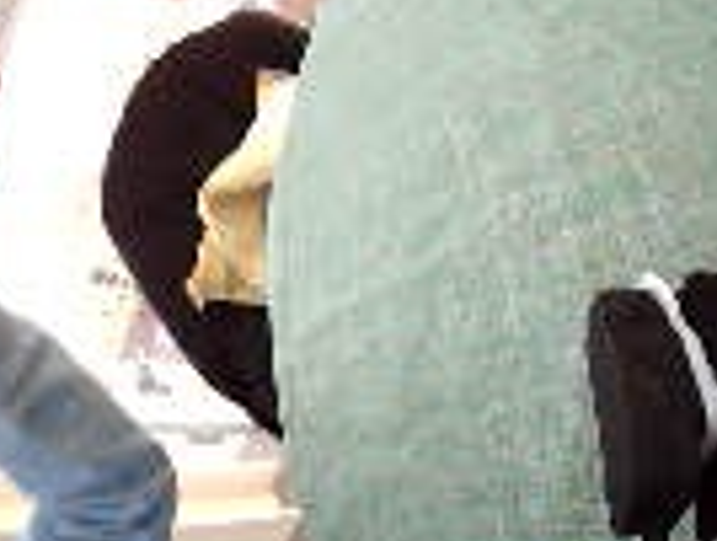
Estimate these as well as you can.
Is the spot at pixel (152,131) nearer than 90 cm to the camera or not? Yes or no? Yes.
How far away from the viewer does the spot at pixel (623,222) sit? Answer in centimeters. 11.0
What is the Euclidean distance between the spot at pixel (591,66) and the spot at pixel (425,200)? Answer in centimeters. 8.6
